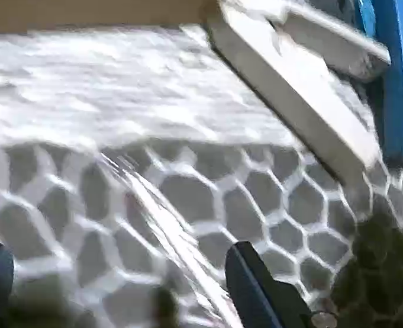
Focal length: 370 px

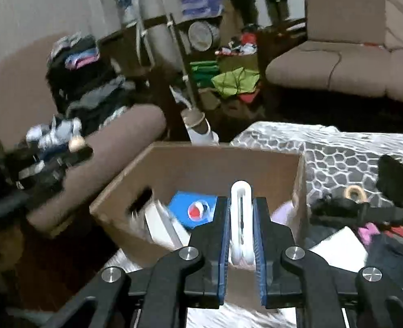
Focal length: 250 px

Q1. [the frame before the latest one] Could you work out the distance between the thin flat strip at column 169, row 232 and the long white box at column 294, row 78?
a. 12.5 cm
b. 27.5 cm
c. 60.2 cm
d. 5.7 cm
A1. a.

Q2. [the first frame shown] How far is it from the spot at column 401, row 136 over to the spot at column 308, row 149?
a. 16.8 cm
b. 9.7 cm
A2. b.

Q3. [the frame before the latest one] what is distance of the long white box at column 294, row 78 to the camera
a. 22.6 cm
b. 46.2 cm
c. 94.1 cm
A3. a.

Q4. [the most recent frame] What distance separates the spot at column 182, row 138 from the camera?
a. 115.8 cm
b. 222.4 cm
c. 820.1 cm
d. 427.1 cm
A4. a.

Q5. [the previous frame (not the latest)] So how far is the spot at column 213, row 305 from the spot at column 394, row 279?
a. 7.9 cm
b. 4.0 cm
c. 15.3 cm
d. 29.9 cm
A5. c.

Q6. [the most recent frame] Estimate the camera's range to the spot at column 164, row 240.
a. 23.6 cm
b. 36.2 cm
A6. b.

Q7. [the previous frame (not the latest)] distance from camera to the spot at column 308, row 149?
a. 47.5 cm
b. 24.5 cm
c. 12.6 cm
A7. b.

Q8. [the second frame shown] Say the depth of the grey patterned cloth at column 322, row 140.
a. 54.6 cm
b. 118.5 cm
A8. a.

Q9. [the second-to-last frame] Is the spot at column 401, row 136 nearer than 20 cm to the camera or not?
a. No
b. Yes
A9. a.

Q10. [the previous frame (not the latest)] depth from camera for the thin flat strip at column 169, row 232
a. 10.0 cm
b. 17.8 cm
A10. b.

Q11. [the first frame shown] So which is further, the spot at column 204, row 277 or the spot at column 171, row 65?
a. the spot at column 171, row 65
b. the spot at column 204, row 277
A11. a.

